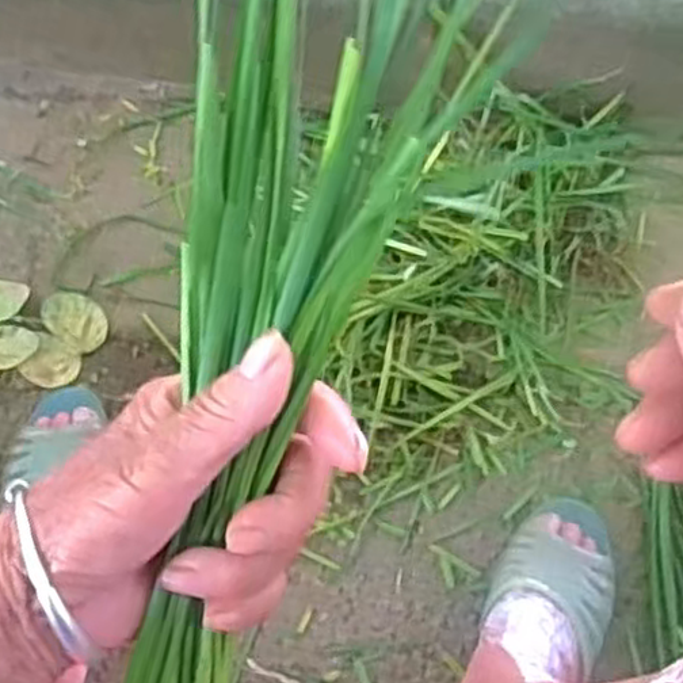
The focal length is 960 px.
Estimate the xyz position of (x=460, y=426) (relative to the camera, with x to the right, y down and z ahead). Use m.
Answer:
(0.091, 0.067, 0.761)

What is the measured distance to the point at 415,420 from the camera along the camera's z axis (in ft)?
2.478

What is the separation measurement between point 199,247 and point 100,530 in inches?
3.53

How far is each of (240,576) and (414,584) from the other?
0.447 metres

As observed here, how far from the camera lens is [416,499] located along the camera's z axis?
741 millimetres

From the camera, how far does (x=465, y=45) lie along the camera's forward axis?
2.607 ft

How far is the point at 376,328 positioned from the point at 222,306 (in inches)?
18.31

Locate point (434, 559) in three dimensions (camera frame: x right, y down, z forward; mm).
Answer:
(69, 165, 727)

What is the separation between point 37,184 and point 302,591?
425 mm

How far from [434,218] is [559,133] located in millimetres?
153

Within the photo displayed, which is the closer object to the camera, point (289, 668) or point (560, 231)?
point (289, 668)

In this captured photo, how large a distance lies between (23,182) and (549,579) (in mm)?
550

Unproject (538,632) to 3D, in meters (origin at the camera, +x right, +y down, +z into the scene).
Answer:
(0.129, 0.193, 0.643)

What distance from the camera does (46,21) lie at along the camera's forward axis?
0.827m

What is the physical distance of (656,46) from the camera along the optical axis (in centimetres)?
79.7

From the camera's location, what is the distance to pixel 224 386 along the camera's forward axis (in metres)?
0.287

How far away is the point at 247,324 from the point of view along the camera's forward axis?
0.976 feet

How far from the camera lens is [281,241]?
0.298 metres

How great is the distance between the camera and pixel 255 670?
686 mm
